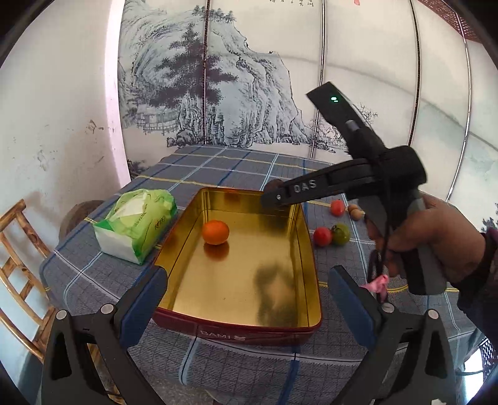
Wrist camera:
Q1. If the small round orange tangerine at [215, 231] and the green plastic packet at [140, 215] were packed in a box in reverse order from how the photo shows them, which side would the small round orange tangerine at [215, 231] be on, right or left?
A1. Left

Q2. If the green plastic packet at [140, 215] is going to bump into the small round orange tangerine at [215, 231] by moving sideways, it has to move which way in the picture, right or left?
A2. Right

